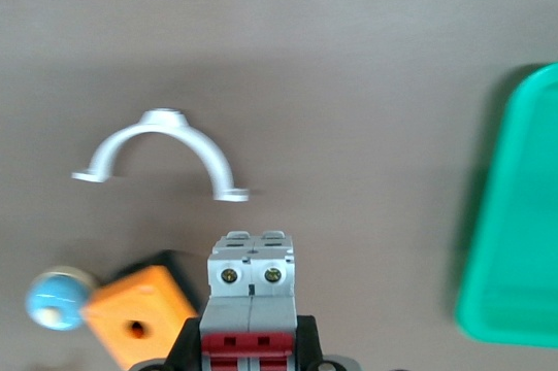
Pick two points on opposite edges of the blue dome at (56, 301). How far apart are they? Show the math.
Real span ≈ 5.5 cm
Edges: (48, 328), (66, 273)
Span in the image = √((66 - 48)² + (328 - 273)²) = 58 px
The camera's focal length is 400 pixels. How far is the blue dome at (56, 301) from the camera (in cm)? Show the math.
Distance from the camera = focal length × real span / span in the image = 400 × 5.5 / 58 = 37.9 cm
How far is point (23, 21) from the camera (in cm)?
33.1
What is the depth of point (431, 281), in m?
0.399
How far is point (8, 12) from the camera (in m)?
0.330
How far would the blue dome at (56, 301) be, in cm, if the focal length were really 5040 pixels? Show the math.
Distance from the camera = focal length × real span / span in the image = 5040 × 5.5 / 58 = 477.9 cm
